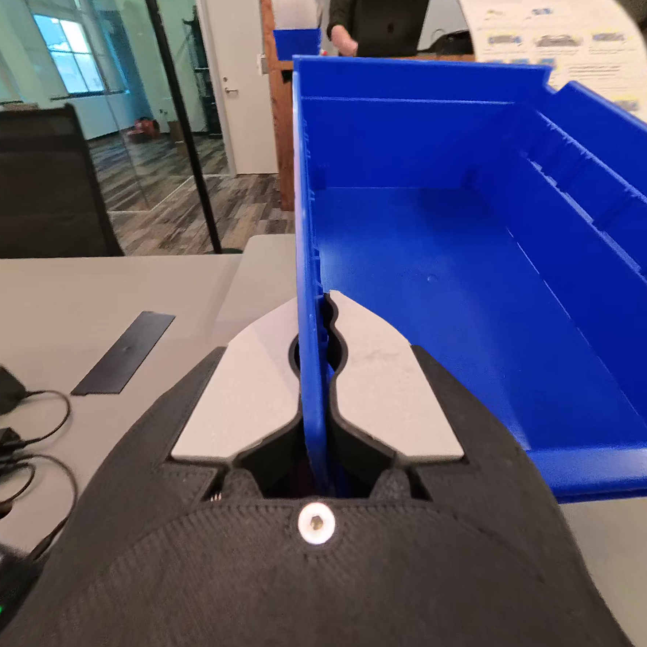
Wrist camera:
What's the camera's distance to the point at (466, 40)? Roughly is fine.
142 cm
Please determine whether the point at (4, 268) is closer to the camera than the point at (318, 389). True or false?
false
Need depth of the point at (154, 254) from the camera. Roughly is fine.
221 cm
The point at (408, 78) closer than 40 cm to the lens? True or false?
true
